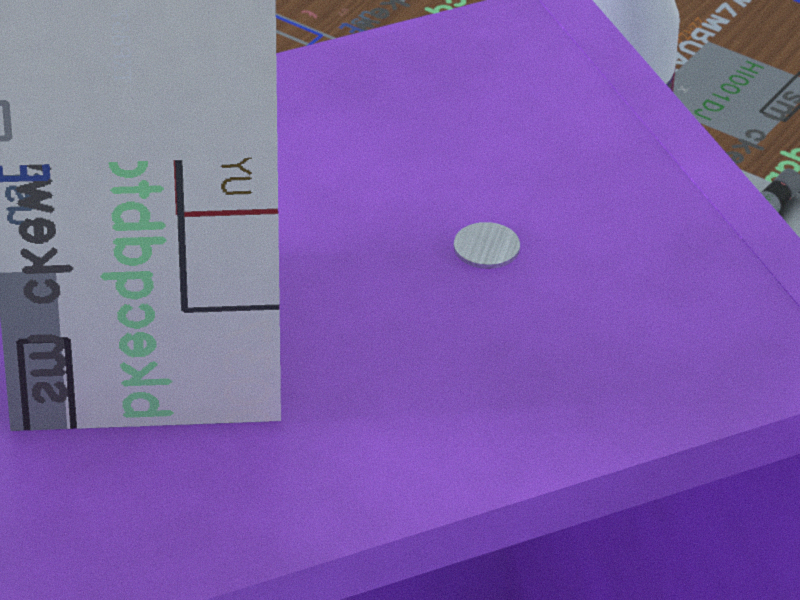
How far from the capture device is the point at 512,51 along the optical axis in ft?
3.192

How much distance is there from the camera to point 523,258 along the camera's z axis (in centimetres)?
89.6

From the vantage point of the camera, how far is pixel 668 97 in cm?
95.5

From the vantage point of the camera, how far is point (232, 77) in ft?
2.514

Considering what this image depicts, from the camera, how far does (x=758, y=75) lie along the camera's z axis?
257.2cm

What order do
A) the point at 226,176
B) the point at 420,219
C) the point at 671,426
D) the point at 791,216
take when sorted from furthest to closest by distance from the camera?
the point at 791,216 → the point at 420,219 → the point at 671,426 → the point at 226,176

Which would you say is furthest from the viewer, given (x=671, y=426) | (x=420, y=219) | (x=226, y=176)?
(x=420, y=219)

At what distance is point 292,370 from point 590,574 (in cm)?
25.7

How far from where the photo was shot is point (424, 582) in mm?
1148

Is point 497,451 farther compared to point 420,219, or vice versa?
point 420,219

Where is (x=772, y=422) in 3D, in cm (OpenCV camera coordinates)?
(10.0, 3.3, 84.5)

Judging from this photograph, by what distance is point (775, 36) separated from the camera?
2.614m

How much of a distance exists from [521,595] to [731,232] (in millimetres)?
284

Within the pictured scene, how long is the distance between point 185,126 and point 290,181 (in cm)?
14.8

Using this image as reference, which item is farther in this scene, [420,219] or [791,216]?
[791,216]

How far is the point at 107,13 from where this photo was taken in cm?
75.1

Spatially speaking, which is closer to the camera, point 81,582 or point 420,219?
point 81,582

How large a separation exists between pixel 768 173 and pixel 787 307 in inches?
63.17

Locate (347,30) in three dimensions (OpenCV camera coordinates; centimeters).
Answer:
(-4.4, -22.5, 261.2)

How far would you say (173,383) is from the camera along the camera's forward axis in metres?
0.829

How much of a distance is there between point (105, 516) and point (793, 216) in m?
0.676

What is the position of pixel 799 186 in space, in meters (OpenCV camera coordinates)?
(0.183, -0.052, 1.437)

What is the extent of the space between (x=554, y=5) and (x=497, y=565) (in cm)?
25.5
